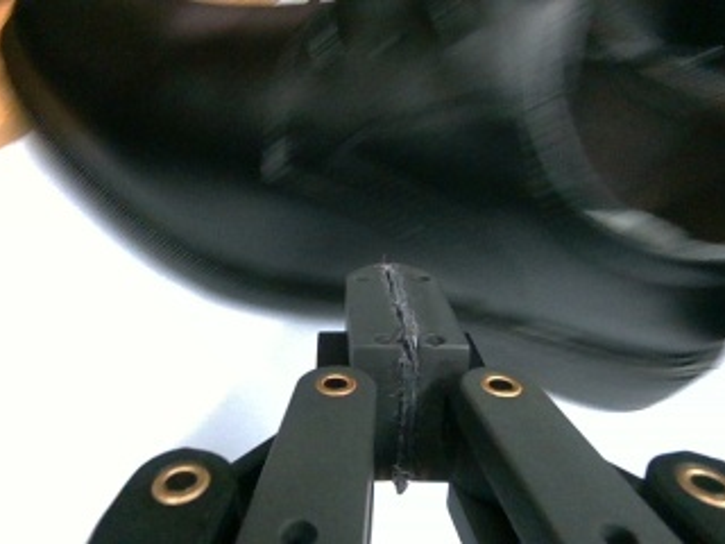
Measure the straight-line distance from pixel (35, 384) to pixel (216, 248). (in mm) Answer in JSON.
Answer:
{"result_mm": 73}
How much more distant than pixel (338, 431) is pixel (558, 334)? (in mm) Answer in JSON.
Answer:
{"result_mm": 100}
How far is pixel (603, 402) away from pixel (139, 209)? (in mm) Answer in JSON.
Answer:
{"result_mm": 187}
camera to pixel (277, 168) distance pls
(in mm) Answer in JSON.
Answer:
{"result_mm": 160}
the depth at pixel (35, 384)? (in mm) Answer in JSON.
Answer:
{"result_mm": 154}
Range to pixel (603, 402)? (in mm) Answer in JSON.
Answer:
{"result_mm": 186}
